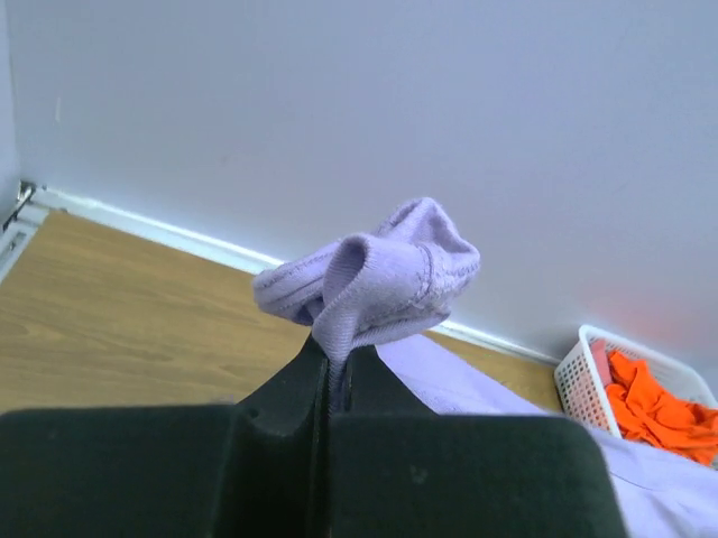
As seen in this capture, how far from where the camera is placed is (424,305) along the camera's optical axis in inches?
4.77

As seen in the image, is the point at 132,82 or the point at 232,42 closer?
the point at 232,42

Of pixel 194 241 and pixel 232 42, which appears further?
pixel 194 241

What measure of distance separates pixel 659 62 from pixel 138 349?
0.60m

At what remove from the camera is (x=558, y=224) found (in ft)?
1.90

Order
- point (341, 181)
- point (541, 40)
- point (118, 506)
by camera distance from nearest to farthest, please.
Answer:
point (118, 506)
point (541, 40)
point (341, 181)

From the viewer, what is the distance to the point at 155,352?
1.542ft

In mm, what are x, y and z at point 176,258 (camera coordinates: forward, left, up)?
(553, 234, 20)

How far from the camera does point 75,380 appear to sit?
0.42m

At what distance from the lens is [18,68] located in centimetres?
42.9

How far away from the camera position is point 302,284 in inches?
5.18

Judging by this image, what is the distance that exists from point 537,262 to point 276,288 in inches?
22.59

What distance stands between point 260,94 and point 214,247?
229 mm

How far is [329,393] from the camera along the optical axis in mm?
96

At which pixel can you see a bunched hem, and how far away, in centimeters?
(376, 269), 10.9 centimeters

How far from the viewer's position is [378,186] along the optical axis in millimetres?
534

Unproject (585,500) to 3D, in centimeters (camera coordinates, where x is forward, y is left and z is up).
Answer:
(2.9, -1.5, -1.5)

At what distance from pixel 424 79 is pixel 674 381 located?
79.4 centimetres
